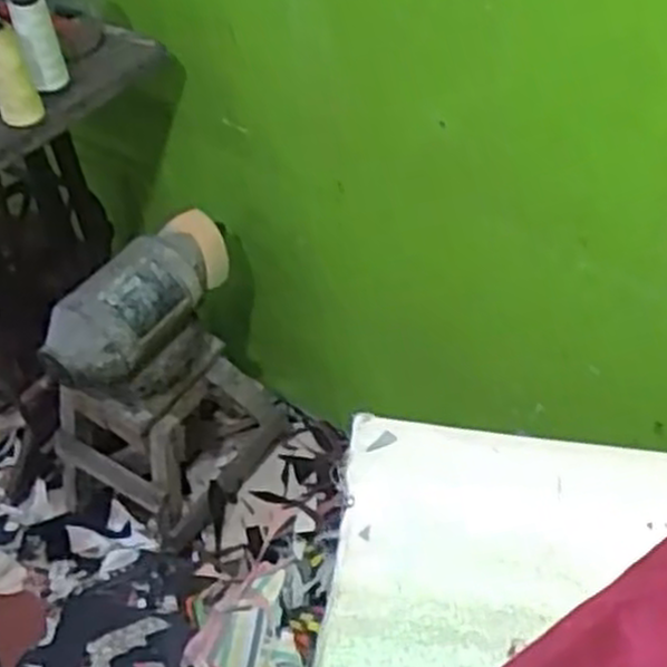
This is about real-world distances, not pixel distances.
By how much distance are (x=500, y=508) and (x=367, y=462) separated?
111 millimetres

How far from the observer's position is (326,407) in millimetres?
1605

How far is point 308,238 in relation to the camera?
1339 mm

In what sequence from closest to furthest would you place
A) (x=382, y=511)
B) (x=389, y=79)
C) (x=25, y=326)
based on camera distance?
(x=382, y=511) → (x=389, y=79) → (x=25, y=326)

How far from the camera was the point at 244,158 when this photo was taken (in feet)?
4.242

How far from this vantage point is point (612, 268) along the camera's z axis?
3.364 ft

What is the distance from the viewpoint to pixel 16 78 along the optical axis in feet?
3.252

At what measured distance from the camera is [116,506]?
1537 millimetres

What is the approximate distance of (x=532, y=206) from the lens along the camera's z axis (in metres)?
1.025

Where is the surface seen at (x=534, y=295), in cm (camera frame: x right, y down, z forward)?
(25.8, -4.9, 111.7)

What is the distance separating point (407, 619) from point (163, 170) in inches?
37.87

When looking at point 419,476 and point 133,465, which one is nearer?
point 419,476

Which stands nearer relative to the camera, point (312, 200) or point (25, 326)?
point (312, 200)

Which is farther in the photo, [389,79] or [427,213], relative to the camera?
[427,213]

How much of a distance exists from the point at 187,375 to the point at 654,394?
2.128ft

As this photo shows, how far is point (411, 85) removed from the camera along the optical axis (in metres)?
1.006

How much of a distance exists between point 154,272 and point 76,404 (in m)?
0.300

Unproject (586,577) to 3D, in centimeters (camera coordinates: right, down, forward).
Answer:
(18.1, 17.5, 61.9)

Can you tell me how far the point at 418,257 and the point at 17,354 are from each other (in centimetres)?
64.0

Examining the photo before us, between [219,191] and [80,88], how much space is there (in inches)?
12.32

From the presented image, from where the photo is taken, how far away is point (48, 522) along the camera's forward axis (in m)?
1.527

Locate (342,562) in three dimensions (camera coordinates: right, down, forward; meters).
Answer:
(0.008, 0.169, 0.654)

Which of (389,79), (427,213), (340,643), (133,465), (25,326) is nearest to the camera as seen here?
(340,643)
